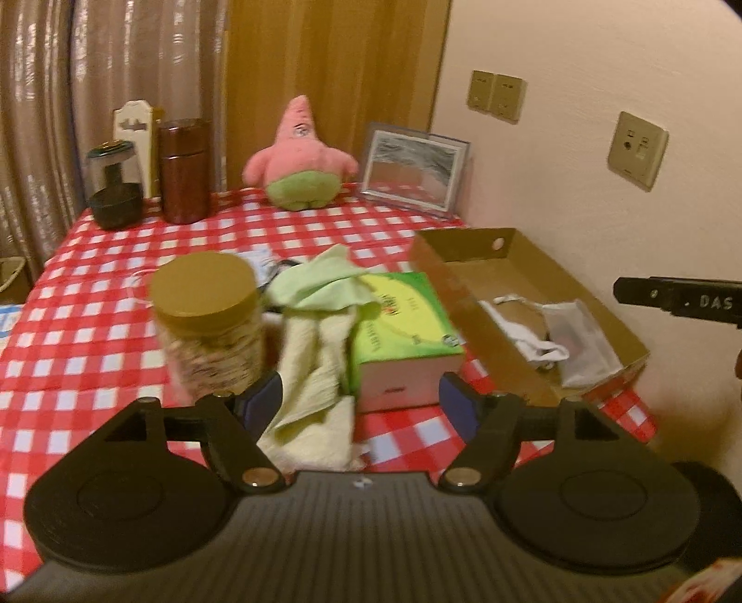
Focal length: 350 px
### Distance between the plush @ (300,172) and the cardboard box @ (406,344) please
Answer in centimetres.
45.5 cm

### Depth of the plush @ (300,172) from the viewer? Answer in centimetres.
61.9 cm

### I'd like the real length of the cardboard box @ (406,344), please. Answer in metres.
0.142 m

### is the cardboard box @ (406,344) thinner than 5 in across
Yes

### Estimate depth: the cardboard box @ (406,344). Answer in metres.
0.289 m

